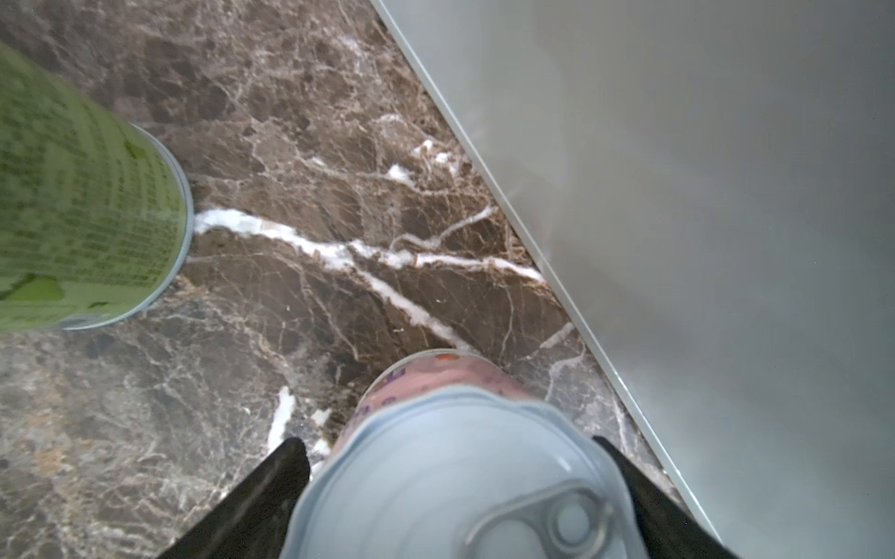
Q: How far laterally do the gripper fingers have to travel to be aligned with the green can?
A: 0.094 m to the left
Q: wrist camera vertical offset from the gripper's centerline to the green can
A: 0.071 m up
